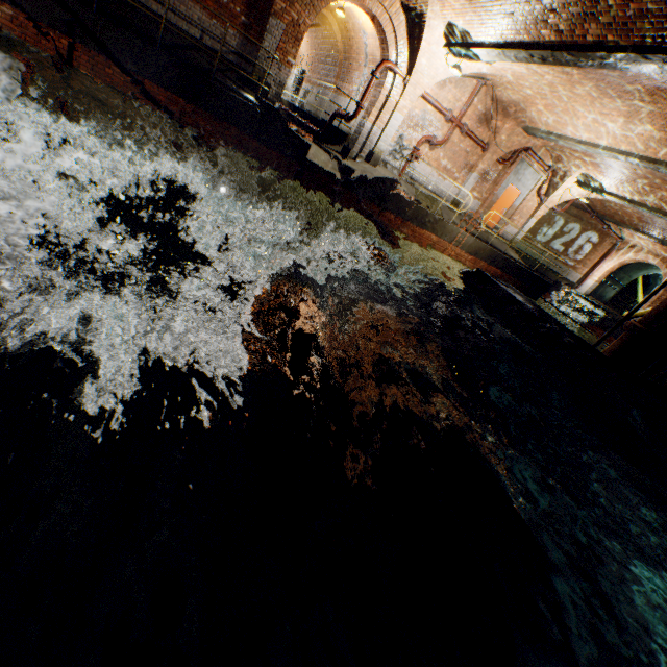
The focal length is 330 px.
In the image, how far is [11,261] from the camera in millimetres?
7598

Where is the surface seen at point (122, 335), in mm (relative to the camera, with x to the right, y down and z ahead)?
(-795, 6, 1256)

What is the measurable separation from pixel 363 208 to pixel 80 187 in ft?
28.2

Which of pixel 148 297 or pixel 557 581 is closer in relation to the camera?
pixel 557 581

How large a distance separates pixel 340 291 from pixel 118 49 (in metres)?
10.1

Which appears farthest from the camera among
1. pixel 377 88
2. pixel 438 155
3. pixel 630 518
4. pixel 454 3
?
pixel 438 155

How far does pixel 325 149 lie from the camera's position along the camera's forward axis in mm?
13273

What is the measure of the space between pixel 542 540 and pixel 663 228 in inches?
884

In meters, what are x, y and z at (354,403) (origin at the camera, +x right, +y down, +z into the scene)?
(0.06, 0.20, 0.97)

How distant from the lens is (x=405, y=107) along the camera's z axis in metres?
12.4

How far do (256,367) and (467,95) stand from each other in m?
16.0

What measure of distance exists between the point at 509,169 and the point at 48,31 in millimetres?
16771

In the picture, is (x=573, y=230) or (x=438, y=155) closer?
(x=438, y=155)

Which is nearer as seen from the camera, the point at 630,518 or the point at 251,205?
the point at 630,518

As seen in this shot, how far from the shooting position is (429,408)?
1.12m

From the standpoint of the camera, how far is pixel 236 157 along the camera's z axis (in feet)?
32.3

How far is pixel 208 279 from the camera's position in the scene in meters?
10.6

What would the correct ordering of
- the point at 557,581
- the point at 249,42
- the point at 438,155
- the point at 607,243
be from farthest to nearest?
the point at 607,243
the point at 438,155
the point at 249,42
the point at 557,581

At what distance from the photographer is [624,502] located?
104 centimetres

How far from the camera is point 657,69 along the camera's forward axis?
20.4ft

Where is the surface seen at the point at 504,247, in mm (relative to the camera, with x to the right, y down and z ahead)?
(9470, -4749, 18422)

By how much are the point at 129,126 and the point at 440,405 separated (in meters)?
10.9

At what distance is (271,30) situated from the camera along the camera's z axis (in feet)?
32.4
